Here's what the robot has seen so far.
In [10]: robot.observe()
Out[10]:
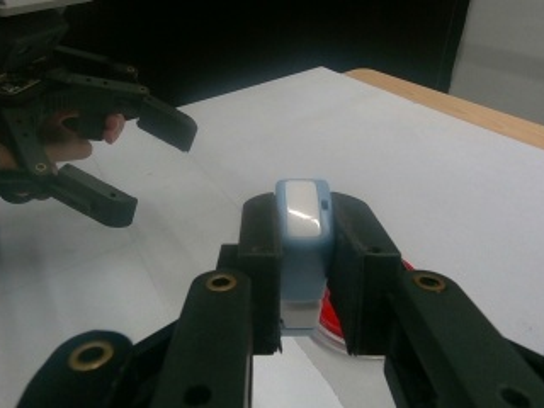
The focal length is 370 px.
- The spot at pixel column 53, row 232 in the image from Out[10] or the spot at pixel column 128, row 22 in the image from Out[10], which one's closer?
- the spot at pixel column 53, row 232 in the image from Out[10]
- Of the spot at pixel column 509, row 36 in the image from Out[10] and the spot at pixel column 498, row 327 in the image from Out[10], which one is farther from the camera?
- the spot at pixel column 509, row 36 in the image from Out[10]
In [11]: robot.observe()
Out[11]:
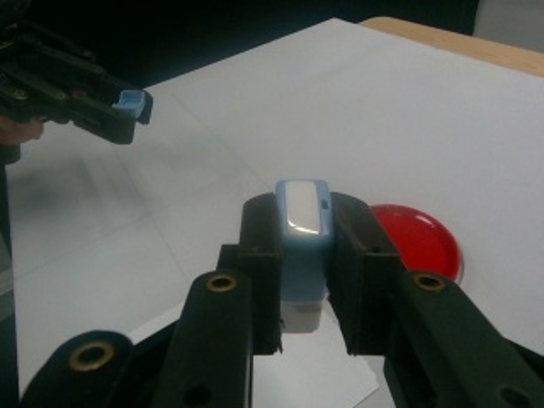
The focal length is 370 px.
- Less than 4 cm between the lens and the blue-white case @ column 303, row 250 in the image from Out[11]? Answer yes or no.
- no
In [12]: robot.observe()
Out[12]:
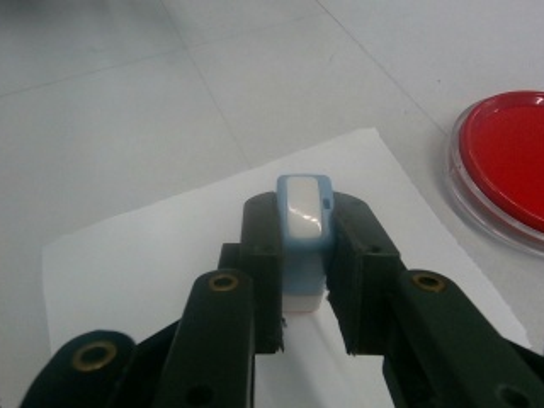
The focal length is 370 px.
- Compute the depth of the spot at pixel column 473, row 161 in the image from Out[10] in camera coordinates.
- about 36.9 cm
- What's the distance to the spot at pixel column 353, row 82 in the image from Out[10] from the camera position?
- about 55.5 cm
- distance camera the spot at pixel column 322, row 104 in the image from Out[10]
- about 50.0 cm
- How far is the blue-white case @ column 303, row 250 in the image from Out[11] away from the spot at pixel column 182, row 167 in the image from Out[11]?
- about 27.9 cm
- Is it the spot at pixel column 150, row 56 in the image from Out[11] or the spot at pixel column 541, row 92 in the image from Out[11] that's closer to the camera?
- the spot at pixel column 541, row 92 in the image from Out[11]
